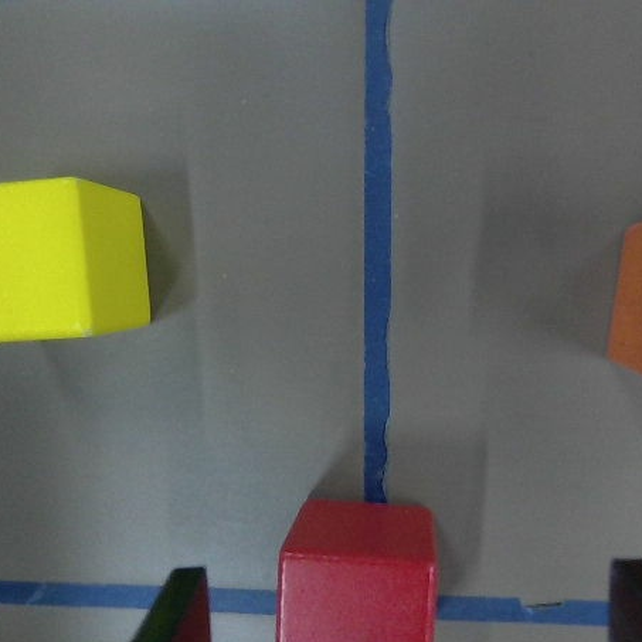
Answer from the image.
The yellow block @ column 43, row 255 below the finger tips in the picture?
No.
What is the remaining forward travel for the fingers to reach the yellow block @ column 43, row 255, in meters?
About 0.046 meters.
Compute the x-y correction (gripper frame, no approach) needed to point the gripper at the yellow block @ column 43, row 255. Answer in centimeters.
Left: 10.7 centimeters, then up: 8.0 centimeters.
